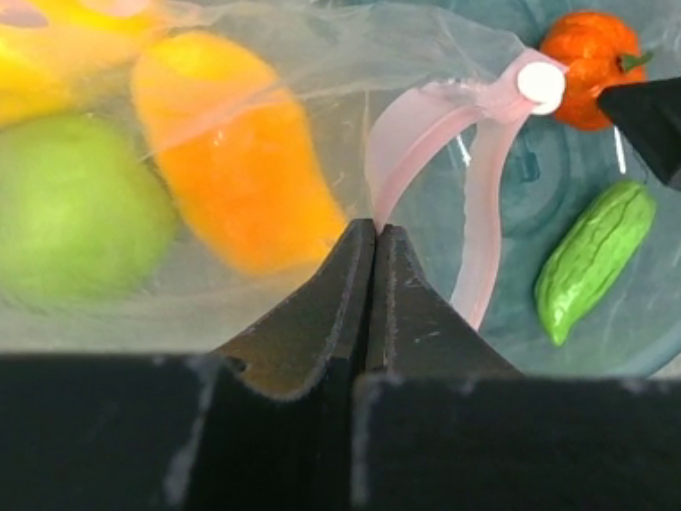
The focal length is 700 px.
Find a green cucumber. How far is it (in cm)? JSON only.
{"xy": [604, 237], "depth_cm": 48.0}
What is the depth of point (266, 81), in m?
0.305
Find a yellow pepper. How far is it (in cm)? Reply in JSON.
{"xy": [40, 22], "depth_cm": 28.3}
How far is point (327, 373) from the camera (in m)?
0.073
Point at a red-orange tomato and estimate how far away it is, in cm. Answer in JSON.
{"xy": [594, 43], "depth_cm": 45.9}
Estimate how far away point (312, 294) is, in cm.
10.1
